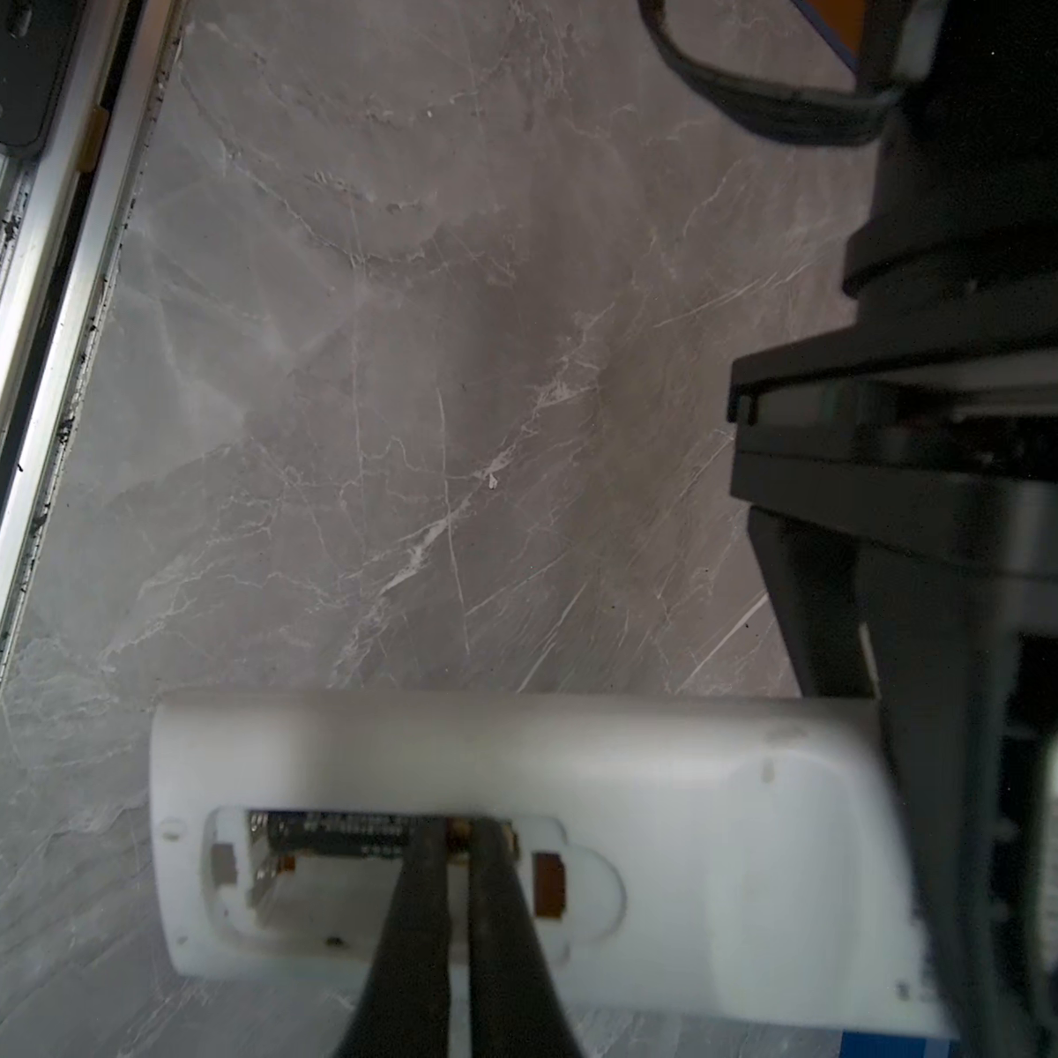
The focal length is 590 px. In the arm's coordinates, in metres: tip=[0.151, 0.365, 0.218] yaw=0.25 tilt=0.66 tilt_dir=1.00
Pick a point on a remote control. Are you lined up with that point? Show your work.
Remote control: pixel (649, 805)
Going straight down, the gripper lands at: (237, 615)
Offset right in the picture ≈ 0.016 m
Offset up in the picture ≈ 0.014 m, ignoring height (the point only appears below the landing spot because of the viewpoint)
Picture right, in the arm's axes = (cos(yaw), sin(yaw)) = (cos(0.25), sin(0.25)) = (0.969, 0.247)
Picture up, in the arm's axes = (-sin(yaw), cos(yaw)) = (-0.247, 0.969)
Move = offset right × picture right + offset up × picture up = 0.016 × (0.969, 0.247) + 0.014 × (-0.247, 0.969) = (0.012, 0.018) m
New position = tip + move = (0.151, 0.365) + (0.012, 0.018) = (0.163, 0.383) m
Distance to move = √(0.012² + 0.018²) = 0.022 m
Lined up (within 0.02 m)? 0.022 ≥ 0.02, so no
